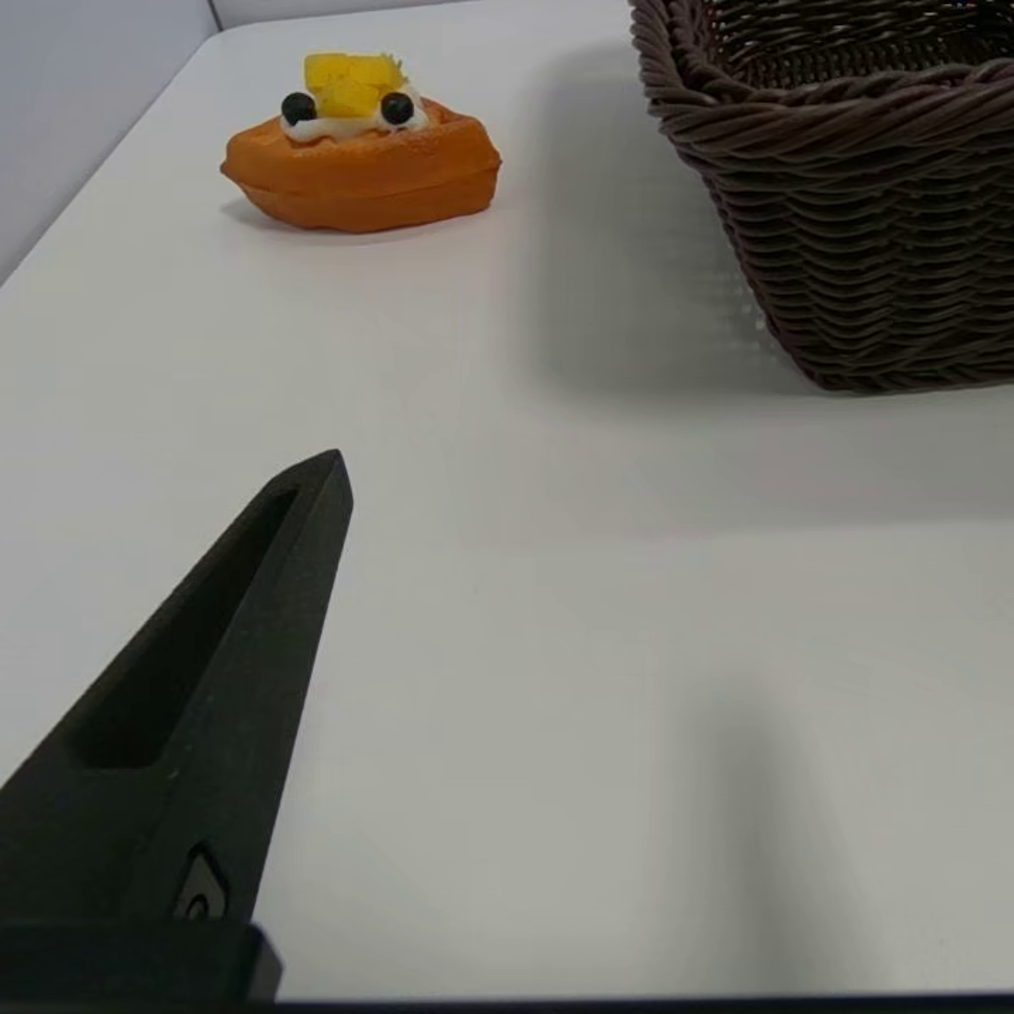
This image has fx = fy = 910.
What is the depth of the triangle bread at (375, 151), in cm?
37.2
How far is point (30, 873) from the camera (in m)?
0.063
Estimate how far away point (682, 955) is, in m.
0.170
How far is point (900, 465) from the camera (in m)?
0.257
